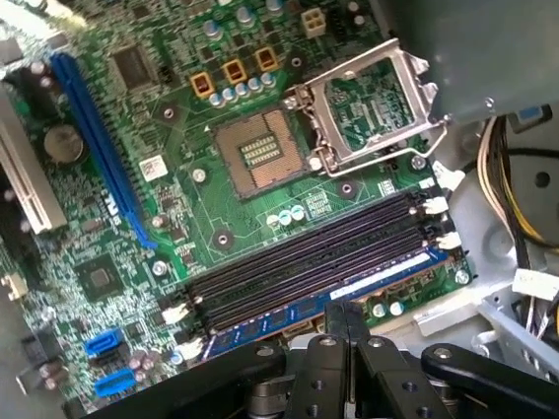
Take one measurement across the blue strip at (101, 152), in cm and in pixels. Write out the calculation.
Physical size ≈ 1.2 cm
Edge pixels: (93, 156), (114, 147)
Size in the image = √((114 - 93)² + (156 - 147)²) = 23 px
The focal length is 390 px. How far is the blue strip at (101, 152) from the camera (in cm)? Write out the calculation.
Depth = focal length × physical size / size in the image = 390 × 1.2 / 23 = 20.3 cm
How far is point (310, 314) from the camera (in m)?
0.192
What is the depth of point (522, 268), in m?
0.206
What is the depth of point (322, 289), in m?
0.217
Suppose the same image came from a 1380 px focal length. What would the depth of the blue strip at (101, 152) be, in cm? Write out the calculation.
Depth = focal length × physical size / size in the image = 1380 × 1.2 / 23 = 72.0 cm
